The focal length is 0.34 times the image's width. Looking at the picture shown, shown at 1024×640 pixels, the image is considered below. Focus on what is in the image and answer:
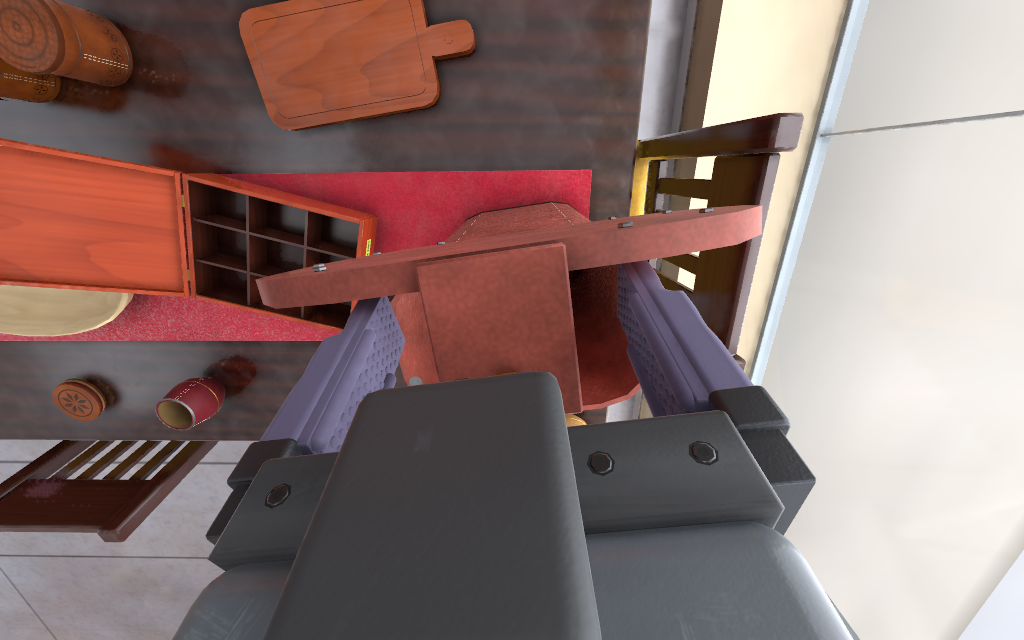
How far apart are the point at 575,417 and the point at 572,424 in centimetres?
2.5

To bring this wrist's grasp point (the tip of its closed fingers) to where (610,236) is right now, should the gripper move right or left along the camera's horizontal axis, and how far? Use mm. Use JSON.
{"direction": "right", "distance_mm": 36}

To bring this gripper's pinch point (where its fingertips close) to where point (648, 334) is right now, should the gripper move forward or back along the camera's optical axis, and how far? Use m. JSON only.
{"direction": "back", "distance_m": 0.049}

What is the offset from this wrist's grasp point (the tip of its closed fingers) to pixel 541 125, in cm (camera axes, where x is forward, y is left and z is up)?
(41.2, -4.9, 29.1)

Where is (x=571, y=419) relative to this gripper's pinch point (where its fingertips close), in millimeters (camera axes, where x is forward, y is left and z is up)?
(564, -120, -202)

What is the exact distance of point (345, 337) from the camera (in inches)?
5.00

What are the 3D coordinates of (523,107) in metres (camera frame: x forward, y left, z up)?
(0.561, -0.017, 0.322)

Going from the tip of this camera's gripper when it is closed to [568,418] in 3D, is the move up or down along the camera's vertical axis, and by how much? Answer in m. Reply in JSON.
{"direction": "down", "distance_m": 0.201}

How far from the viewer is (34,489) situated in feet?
2.81

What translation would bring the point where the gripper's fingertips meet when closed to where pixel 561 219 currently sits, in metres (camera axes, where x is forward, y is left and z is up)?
(0.246, -0.057, 0.102)

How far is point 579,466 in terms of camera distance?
0.216ft

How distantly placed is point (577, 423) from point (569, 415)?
0.03 metres

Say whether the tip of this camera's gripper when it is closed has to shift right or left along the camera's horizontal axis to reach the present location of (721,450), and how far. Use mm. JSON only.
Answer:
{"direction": "right", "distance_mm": 40}

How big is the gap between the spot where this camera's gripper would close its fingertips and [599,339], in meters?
0.29

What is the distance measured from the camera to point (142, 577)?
2173 mm

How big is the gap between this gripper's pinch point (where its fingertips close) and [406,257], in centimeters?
4.4

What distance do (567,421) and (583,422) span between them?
0.124ft

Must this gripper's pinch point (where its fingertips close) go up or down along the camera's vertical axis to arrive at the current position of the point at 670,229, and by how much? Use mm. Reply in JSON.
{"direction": "up", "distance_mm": 22}

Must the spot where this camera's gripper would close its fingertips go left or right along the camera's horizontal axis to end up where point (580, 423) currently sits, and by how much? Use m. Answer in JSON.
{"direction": "right", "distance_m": 0.136}

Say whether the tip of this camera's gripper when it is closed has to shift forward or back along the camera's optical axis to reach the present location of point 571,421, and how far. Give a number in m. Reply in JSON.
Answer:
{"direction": "forward", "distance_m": 0.558}
